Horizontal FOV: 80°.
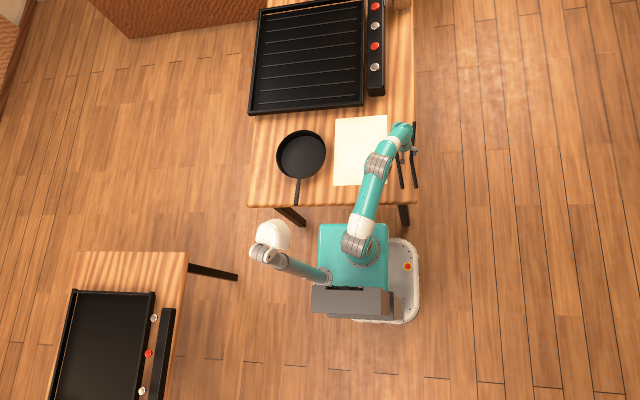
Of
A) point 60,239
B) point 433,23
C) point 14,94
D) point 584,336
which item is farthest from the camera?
point 14,94

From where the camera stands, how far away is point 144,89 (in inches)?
132.22

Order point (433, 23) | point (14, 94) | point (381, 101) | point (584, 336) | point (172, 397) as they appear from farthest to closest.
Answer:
1. point (14, 94)
2. point (433, 23)
3. point (172, 397)
4. point (584, 336)
5. point (381, 101)

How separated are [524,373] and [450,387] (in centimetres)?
39.6

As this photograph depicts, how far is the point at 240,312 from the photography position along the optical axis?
256.1 cm

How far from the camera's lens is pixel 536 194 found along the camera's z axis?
2.312 metres

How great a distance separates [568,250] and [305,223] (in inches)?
61.84

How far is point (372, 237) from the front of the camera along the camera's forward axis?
1508mm

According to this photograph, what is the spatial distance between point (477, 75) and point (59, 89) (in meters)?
3.682

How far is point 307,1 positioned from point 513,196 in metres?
1.667

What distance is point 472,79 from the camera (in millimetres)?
2625

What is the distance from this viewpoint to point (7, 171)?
349.0cm

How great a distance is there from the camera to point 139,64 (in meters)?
3.461

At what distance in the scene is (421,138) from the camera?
102.15 inches

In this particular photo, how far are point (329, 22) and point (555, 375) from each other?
224.0 centimetres

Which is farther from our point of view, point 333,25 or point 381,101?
point 333,25

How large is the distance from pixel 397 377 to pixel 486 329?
22.66 inches

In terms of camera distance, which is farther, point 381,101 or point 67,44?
point 67,44

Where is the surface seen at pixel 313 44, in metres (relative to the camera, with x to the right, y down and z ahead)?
(-0.035, -0.846, 2.091)

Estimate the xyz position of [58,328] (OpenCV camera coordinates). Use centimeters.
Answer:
(-195.9, 96.2, 287.8)

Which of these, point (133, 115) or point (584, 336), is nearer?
point (584, 336)

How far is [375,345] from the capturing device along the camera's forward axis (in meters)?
2.294

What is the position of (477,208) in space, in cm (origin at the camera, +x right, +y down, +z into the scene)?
(97.3, 5.2, 237.4)
